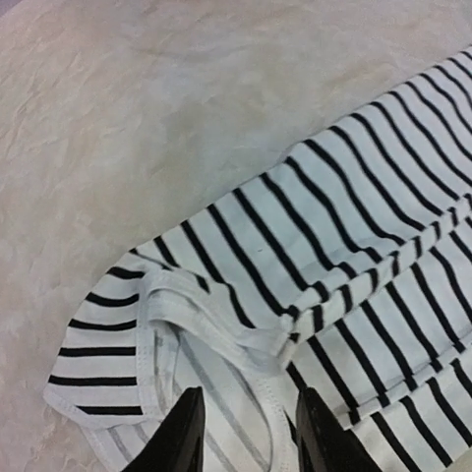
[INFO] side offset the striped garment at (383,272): Right: 73mm
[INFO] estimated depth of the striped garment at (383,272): 171mm
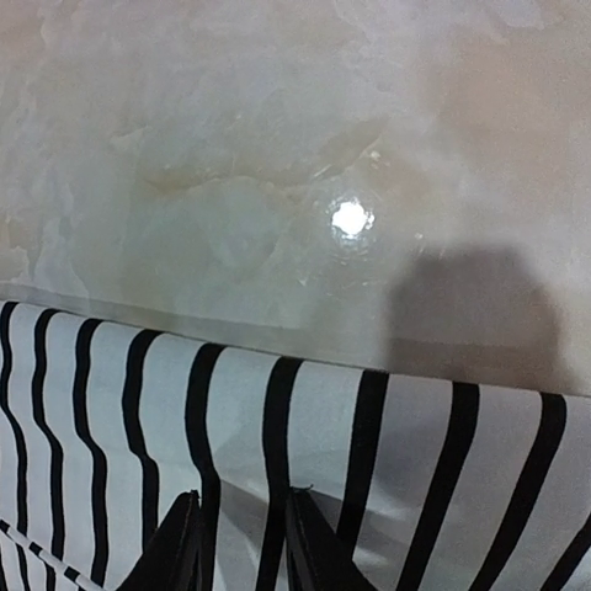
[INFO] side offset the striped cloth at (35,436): Left: 71mm
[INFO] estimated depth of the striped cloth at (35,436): 127mm
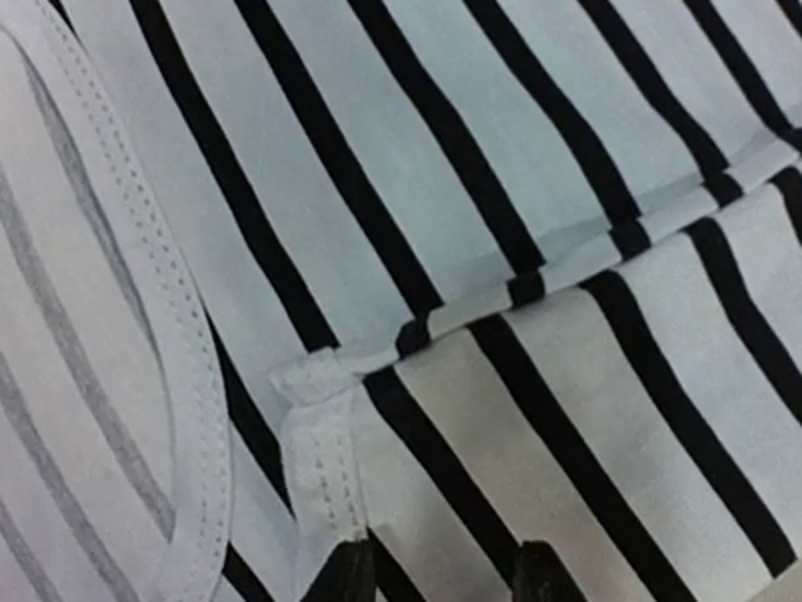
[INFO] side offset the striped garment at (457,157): Right: 2mm
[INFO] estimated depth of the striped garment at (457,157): 116mm
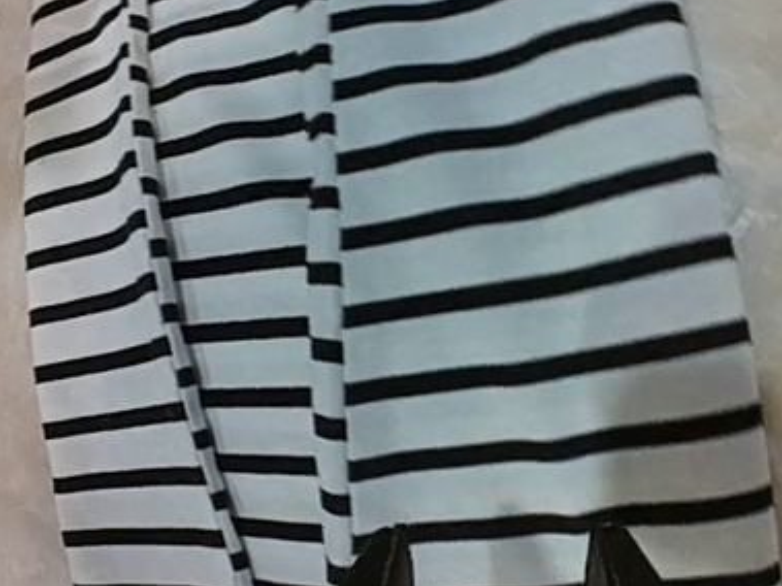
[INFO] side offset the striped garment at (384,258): Left: 26mm
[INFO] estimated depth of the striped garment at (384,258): 170mm
